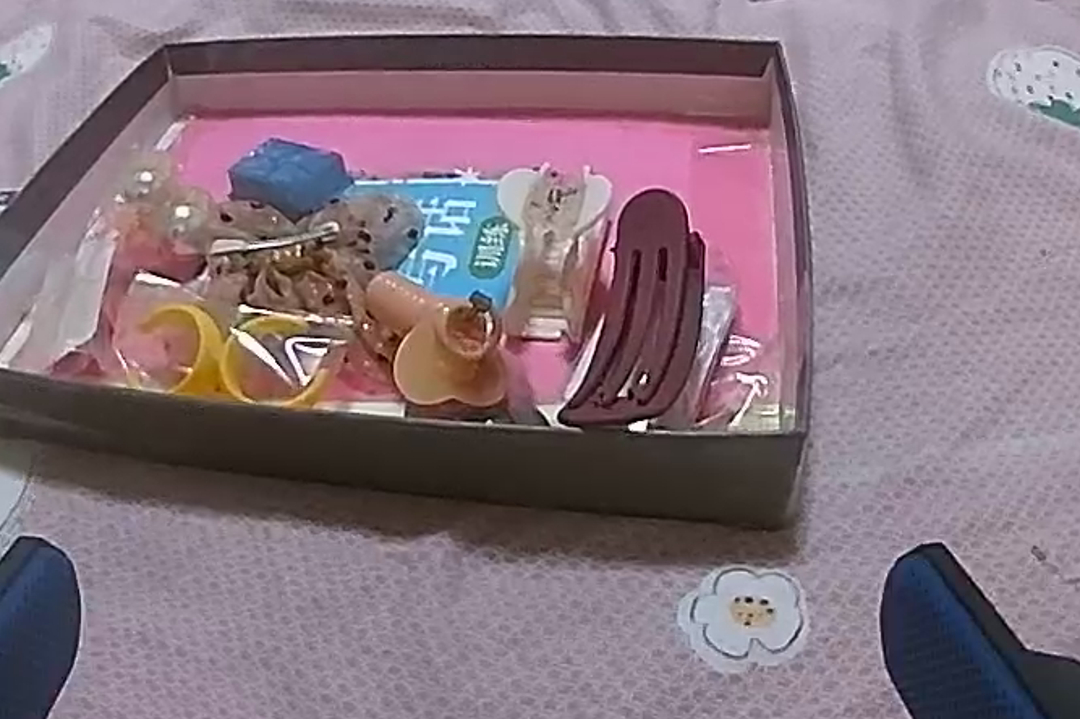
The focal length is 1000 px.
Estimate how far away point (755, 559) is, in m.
0.260
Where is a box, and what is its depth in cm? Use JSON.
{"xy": [493, 86], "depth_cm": 45.4}
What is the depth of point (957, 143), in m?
0.378
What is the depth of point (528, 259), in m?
0.328
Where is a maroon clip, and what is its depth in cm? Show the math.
Pixel: (654, 290)
Opposite edges: (603, 304), (699, 332)
Span in the image = √((699 − 603)² + (332 − 304)²) = 100 px
True span ≈ 3.2 cm
Distance = focal length × true span / span in the image = 1000 × 3.2 / 100 = 32.0 cm
